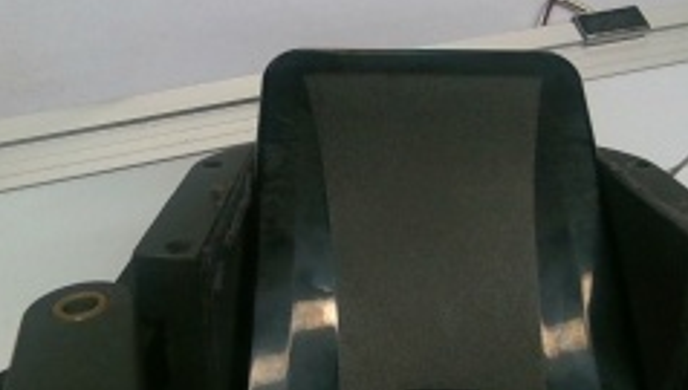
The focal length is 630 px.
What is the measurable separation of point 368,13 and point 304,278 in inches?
4.40

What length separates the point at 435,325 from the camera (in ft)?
0.244

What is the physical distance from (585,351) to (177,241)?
1.92 inches

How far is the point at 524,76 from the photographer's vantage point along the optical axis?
0.092 metres

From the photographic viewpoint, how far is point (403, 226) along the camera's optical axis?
0.081m

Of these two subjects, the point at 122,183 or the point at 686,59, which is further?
the point at 686,59

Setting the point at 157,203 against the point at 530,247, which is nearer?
the point at 530,247

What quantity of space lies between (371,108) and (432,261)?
2.4cm

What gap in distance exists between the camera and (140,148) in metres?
0.138

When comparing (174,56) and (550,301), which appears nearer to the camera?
(550,301)

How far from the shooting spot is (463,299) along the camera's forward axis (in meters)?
0.076

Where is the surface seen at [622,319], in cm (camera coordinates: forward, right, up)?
(7.6, 3.4, -1.5)

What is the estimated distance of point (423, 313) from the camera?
0.246 feet

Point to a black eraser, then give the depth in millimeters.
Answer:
(420, 273), 78 millimeters

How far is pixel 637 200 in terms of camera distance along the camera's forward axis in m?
0.078

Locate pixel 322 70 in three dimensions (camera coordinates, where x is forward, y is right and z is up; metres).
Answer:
(0.092, -0.003, 0.018)

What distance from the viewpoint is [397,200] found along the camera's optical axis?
82mm
